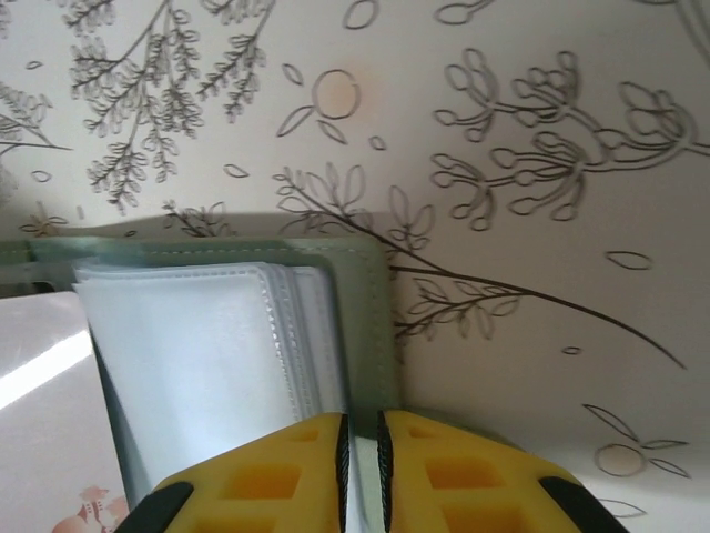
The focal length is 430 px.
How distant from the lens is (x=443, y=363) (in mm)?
91

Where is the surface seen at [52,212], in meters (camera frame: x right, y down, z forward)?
(-0.083, -0.015, 0.116)

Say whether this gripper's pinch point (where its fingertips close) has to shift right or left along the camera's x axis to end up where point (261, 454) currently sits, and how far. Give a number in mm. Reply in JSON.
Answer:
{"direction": "left", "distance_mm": 17}

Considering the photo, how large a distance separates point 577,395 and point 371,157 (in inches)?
2.40

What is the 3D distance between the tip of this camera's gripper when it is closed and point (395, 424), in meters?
0.014

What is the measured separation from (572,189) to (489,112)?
1.9cm

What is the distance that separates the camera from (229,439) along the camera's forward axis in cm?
11.0

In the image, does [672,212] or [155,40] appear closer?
[672,212]

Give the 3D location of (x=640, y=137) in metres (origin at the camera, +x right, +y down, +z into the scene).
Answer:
(0.044, -0.020, 0.066)

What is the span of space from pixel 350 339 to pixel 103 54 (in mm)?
82

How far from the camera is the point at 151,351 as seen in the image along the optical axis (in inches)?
4.25

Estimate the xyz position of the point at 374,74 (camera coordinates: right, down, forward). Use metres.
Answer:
(0.003, -0.034, 0.077)

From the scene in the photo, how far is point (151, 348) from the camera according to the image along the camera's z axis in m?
0.107

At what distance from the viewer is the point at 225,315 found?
0.095 metres

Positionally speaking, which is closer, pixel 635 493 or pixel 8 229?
pixel 635 493

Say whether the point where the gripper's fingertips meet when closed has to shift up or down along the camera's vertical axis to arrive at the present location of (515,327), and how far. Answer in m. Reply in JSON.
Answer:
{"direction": "up", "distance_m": 0.024}

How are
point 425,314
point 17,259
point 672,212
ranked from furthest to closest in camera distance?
point 17,259 > point 425,314 > point 672,212

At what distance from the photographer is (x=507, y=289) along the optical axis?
8.1 centimetres

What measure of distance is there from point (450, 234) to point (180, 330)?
66mm

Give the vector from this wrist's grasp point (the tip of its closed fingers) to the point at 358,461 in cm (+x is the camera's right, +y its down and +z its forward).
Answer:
(-0.1, 1.0, 0.8)

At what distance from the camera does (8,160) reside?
116 millimetres

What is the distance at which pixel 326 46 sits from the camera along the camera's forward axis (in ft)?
0.255

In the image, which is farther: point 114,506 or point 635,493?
point 114,506

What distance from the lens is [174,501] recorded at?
0.197 ft

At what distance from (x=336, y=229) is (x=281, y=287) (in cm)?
1.6

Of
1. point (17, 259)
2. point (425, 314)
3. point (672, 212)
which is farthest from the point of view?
point (17, 259)

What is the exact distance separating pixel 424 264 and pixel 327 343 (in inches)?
1.03
